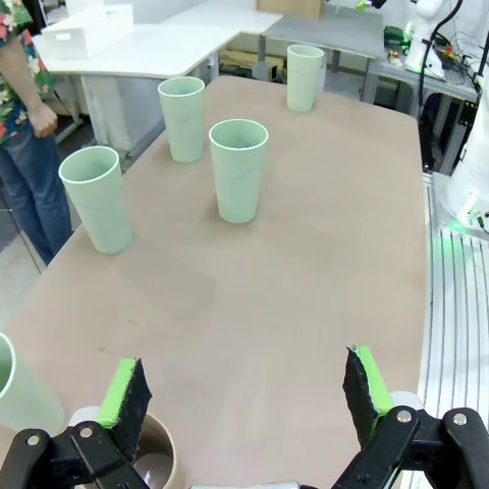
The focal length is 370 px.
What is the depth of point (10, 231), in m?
1.953
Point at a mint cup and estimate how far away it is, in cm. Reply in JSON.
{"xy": [238, 177], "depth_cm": 54.3}
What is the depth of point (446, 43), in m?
1.942
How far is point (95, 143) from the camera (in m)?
2.484
